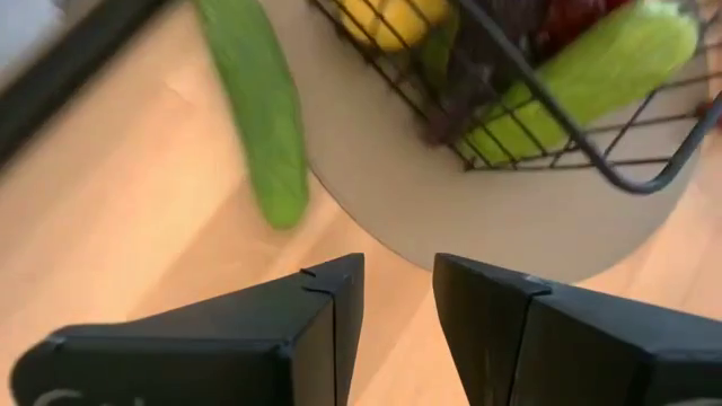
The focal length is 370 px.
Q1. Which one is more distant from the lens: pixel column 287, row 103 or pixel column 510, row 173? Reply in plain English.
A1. It would be pixel column 510, row 173.

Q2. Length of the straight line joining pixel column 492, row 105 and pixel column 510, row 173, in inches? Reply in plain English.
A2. Best guess: 3.1 inches.

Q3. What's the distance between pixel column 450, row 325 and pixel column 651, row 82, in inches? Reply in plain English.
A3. roughly 6.6 inches

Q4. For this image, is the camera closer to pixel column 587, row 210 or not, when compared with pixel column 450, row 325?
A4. no

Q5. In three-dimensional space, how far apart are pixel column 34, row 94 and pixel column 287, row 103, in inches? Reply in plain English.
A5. Somewhere around 5.4 inches.

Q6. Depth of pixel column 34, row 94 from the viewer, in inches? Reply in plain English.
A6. 7.8 inches from the camera.

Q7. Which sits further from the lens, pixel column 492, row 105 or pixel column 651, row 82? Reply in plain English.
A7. My answer is pixel column 492, row 105.

